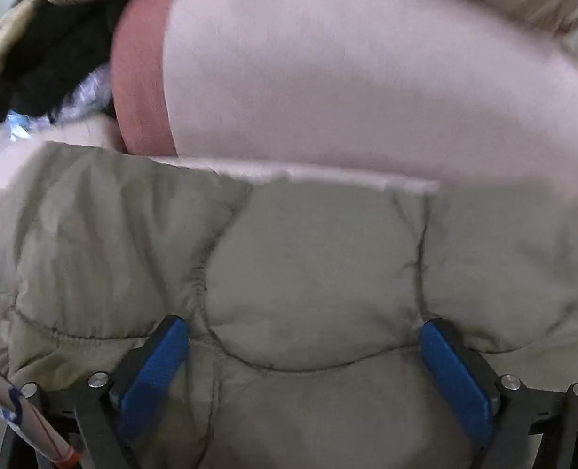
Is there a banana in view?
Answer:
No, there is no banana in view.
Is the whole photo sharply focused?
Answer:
The photo is somewhat soft, with blurry areas in the background and on the right.
Checking: how far is the jacket at (x=309, y=278) from my camera right now? Tell me briefly.
Answer:
Roughly 11.6 centimetres.
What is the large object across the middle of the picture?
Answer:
Grey-green fabric with stitched seams
